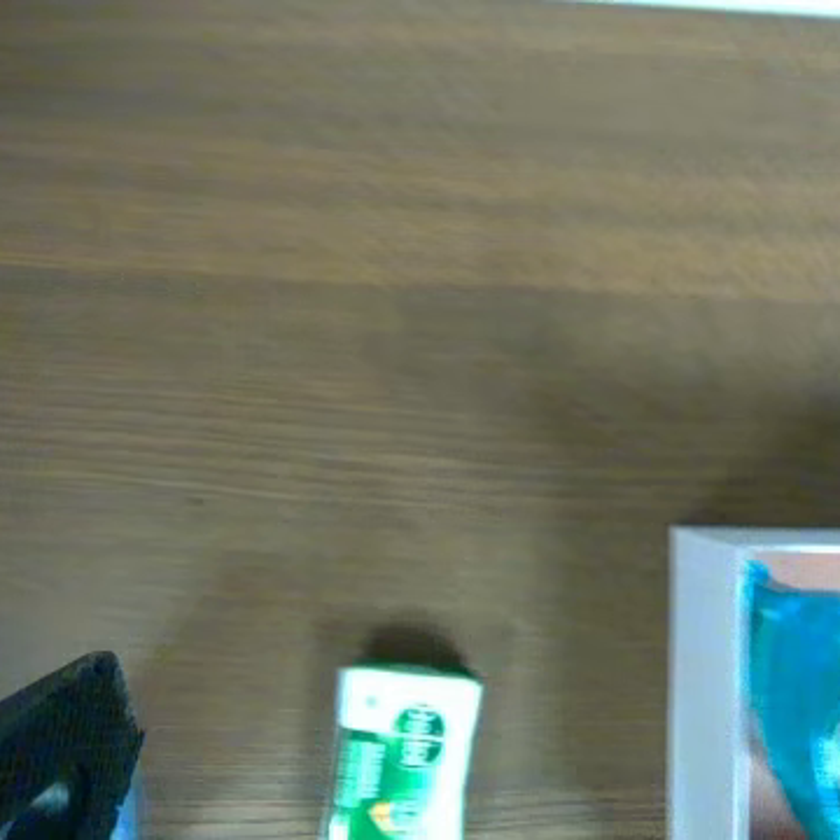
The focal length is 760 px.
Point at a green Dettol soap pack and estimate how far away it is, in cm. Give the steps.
Location: (404, 703)
Edges: (337, 749), (467, 760)
Size in the image = √((467 - 337)² + (760 - 749)²) = 130 px
Physical size ≈ 5.5 cm
Depth = focal length × physical size / size in the image = 760 × 5.5 / 130 = 32.2 cm
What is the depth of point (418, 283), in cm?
36.4
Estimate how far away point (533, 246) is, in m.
0.37
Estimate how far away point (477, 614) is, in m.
0.35
